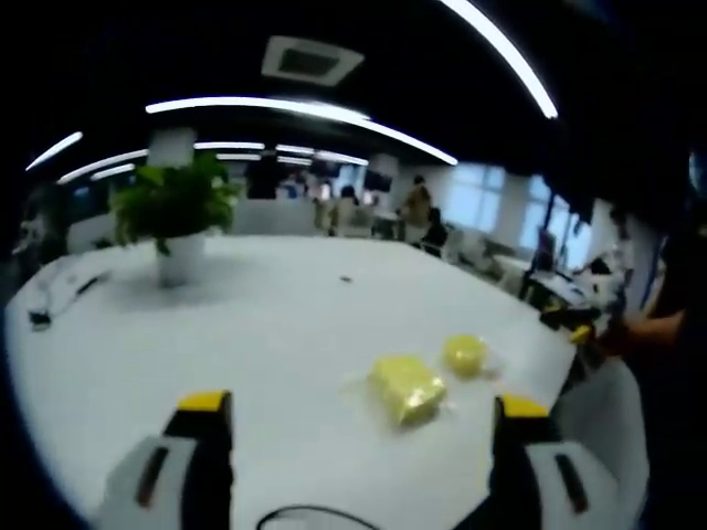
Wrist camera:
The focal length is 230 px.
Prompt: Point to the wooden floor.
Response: No wooden floor in this image.

Prompt: Let me know the depth of the spot at [483, 268]. Use m.
Response: 4.264 metres.

Prompt: Tell me the distance between the spot at [389, 162] and the spot at [403, 175]. Use m.
Response: 0.527 metres.

Prompt: Does the photo show a square block? Return a boolean.
Response: True

